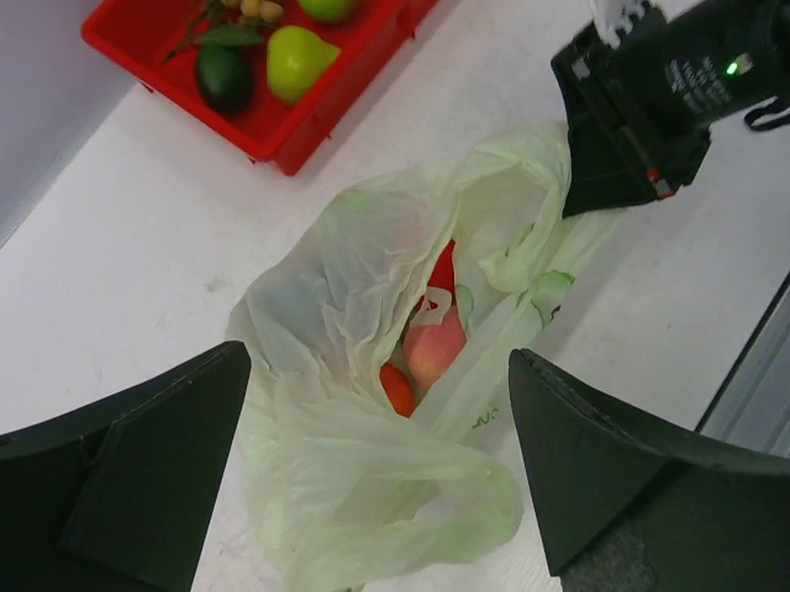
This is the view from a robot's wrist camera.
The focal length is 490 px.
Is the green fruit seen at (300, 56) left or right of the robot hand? The lateral correction needed for the green fruit seen at (300, 56) is to the left.
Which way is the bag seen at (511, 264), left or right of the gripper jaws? The side of the gripper that the bag seen at (511, 264) is on is the right.
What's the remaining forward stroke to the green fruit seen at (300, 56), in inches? The approach depth from the fingertips to the green fruit seen at (300, 56) is about 15.7 inches.
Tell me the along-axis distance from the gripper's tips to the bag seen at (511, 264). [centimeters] To be level with the bag seen at (511, 264), the gripper must still advance 14.4 centimeters.
